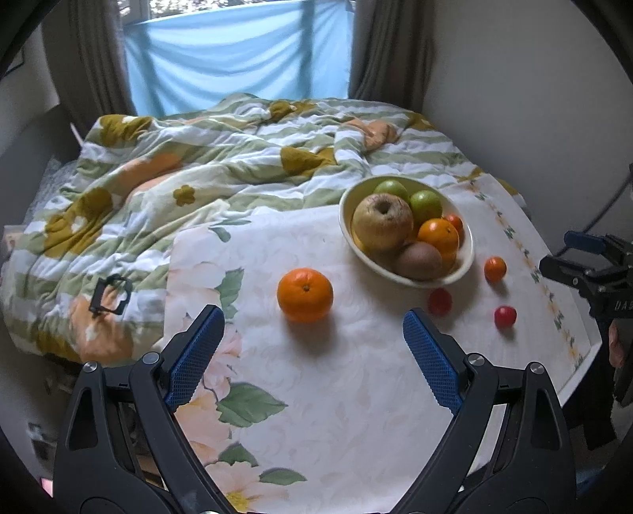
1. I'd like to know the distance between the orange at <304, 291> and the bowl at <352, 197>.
0.171 meters
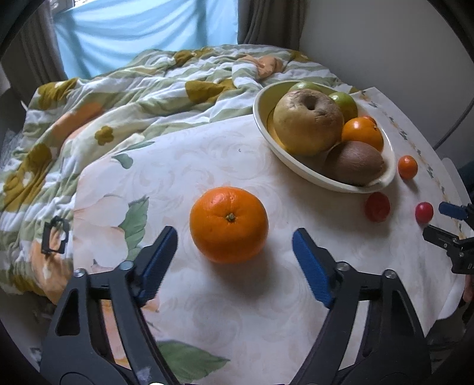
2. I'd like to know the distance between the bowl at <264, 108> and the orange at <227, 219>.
0.157 meters
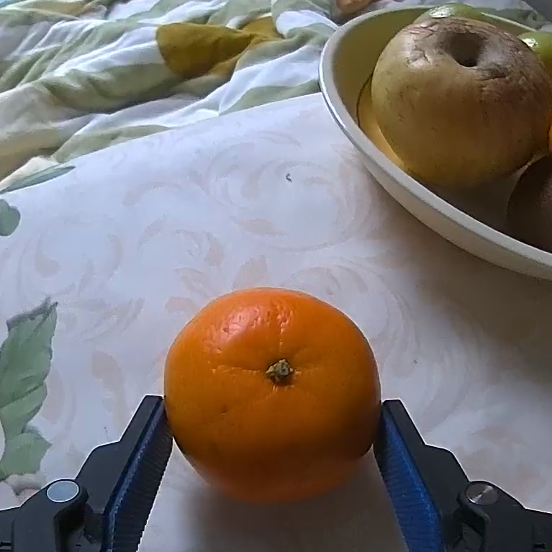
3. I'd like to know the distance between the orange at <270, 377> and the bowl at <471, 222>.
0.083 meters
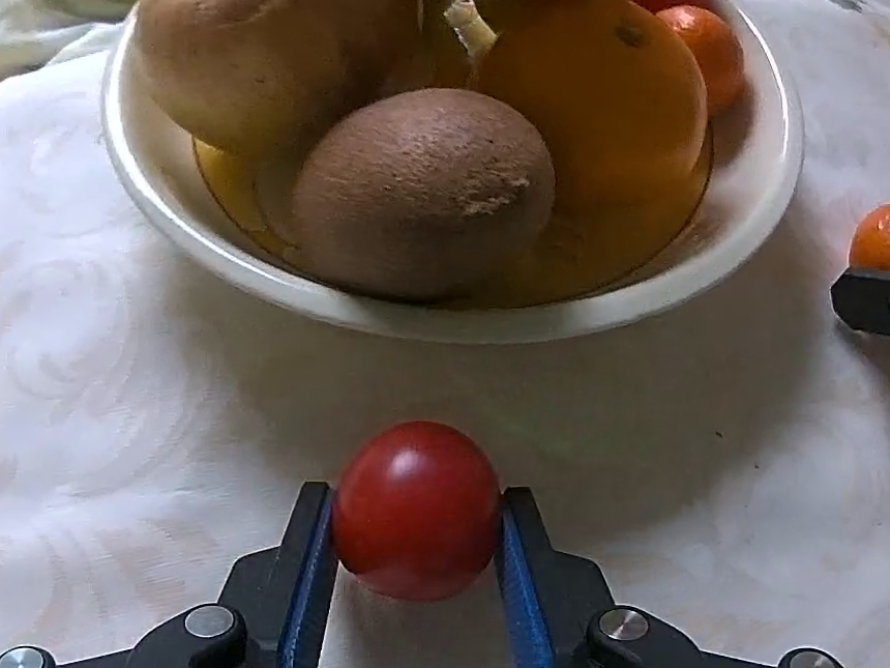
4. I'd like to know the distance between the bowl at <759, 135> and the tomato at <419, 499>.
0.138 meters
